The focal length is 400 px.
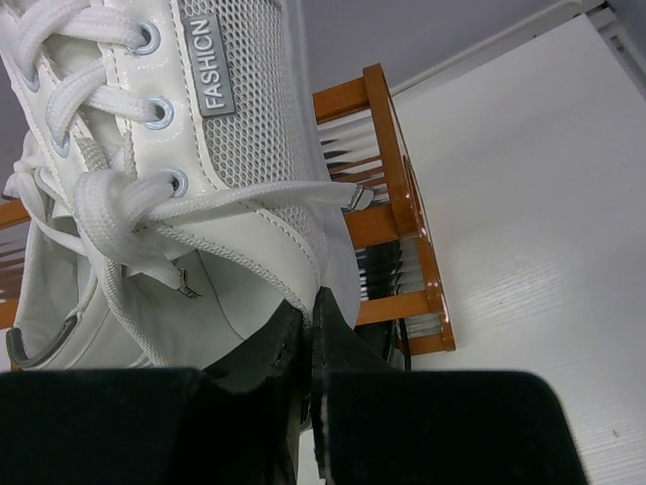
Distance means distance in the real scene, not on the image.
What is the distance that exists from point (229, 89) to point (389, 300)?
0.854 feet

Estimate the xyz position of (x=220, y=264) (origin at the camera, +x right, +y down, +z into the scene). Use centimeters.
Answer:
(-4.3, 0.8, 16.4)

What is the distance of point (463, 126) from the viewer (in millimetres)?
518

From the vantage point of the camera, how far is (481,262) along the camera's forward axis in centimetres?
48.0

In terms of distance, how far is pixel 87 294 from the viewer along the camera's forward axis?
18.5 centimetres

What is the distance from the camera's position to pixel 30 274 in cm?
20.4

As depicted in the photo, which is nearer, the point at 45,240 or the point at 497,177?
the point at 45,240

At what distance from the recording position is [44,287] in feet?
0.68

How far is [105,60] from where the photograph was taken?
0.390 ft

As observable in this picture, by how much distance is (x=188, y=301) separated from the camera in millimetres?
160

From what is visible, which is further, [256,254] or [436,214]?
[436,214]

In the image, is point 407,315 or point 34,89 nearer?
point 34,89

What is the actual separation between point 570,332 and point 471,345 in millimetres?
106

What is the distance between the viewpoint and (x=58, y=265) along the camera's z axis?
21.1 cm

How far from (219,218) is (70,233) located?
0.376ft

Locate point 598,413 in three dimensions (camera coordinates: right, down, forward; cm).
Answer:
(28.9, 17.8, 41.8)

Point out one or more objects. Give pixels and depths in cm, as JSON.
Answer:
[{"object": "sneaker", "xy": [202, 162], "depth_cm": 12.0}]

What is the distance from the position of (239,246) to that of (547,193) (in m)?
0.46
